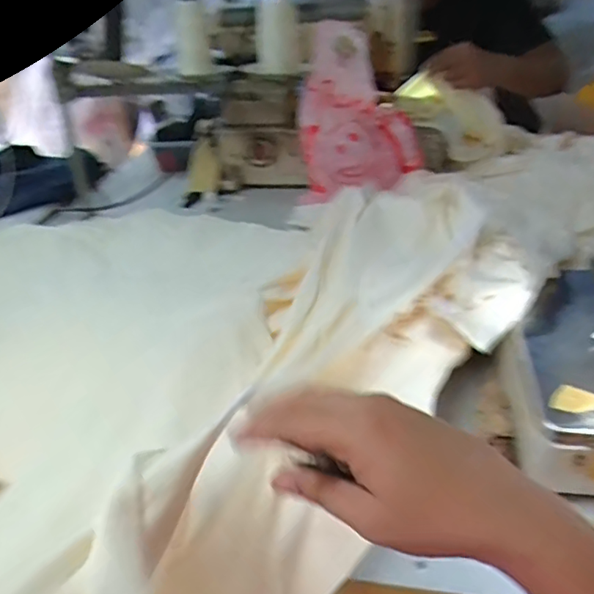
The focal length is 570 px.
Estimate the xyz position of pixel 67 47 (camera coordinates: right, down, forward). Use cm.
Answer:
(-40.9, -44.4, 100.7)

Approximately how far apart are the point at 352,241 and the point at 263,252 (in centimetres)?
15.8

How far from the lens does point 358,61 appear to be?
90.2cm

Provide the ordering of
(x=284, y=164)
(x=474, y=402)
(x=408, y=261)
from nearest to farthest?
(x=474, y=402)
(x=408, y=261)
(x=284, y=164)

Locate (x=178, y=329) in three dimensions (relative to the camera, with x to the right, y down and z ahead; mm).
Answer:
(-114, 31, 543)

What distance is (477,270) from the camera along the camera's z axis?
54.9 centimetres

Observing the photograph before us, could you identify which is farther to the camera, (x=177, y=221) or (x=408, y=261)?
(x=177, y=221)

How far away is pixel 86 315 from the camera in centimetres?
59.3

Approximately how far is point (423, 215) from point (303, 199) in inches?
15.37

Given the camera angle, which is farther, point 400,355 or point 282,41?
point 282,41

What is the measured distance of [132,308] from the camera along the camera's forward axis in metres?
0.595

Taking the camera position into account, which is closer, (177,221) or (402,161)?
(177,221)

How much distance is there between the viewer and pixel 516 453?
0.493 meters

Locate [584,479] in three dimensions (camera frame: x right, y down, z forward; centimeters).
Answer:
(23.3, 14.9, 45.9)

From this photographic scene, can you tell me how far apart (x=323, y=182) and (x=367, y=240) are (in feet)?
1.127

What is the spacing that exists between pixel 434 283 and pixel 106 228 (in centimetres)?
48.0

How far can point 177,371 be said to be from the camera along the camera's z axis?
1.648 ft

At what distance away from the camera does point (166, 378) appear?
499mm

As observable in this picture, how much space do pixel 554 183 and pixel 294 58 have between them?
0.452 m

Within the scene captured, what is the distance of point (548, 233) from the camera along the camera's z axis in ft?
2.256

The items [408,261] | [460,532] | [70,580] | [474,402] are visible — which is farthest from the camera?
[408,261]

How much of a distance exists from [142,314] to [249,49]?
0.619m

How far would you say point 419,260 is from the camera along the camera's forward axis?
0.617 metres
